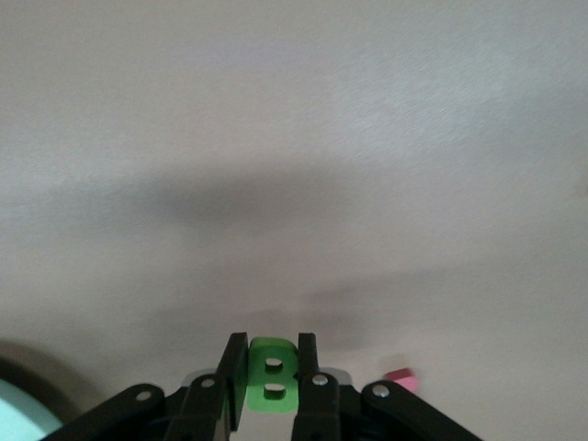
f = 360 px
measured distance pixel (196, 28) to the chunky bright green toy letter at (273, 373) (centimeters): 16.6
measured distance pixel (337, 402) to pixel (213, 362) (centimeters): 12.4
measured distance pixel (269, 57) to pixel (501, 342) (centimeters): 19.9
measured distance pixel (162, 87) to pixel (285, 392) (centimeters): 15.8
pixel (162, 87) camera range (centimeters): 18.2
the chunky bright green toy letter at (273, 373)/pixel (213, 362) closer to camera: chunky bright green toy letter at (273, 373)
